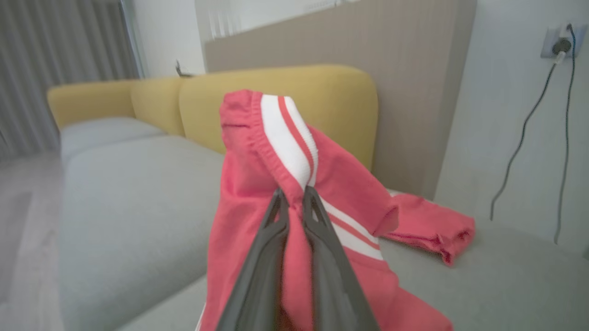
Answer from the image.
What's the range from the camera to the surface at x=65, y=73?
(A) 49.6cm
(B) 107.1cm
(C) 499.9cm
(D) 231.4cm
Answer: D
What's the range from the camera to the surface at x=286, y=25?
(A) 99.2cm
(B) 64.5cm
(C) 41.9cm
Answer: A
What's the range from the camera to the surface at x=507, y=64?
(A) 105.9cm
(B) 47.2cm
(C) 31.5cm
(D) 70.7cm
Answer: D
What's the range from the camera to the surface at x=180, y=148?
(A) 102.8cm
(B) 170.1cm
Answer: A
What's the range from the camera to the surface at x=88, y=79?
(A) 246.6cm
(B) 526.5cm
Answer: A
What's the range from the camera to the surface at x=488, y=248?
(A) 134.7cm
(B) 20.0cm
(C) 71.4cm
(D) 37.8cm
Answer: D
